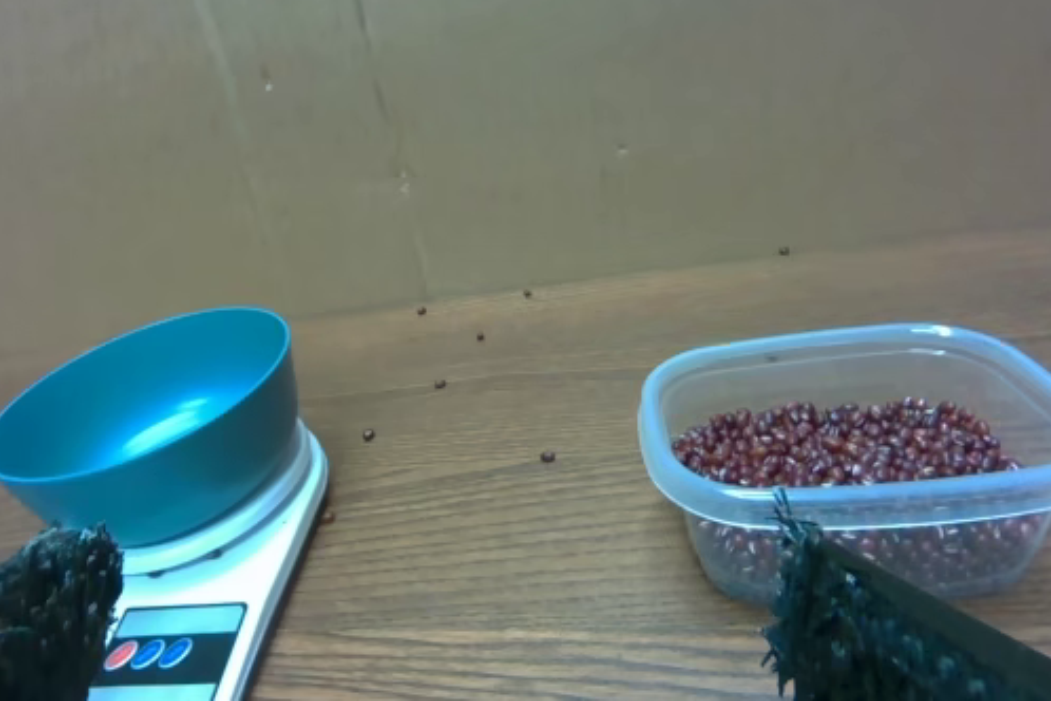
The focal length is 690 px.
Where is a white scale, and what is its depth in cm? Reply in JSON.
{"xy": [203, 581], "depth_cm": 34.1}
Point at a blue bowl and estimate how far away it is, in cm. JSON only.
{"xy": [190, 398], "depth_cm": 45.6}
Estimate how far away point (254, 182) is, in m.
0.635
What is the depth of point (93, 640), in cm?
8.8
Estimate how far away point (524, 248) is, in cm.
62.1
